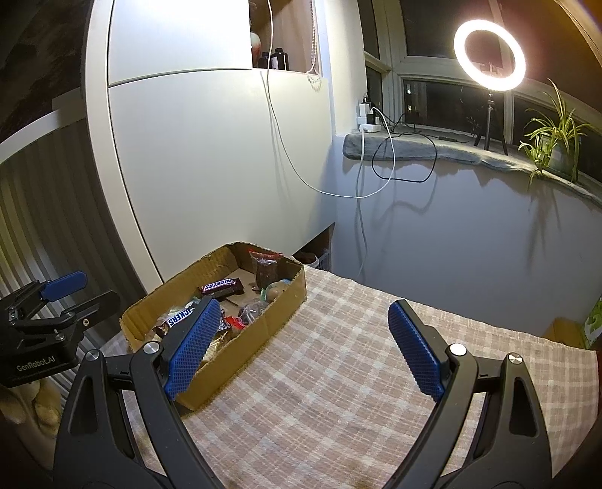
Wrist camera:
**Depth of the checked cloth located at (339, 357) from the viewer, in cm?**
26.2 cm.

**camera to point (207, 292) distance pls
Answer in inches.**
13.6 in.

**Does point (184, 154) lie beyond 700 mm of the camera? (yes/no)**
No.

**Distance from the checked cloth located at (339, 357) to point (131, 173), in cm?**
40.8 cm.

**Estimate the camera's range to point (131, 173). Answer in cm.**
28.6 cm.

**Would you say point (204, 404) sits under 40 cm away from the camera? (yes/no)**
Yes.

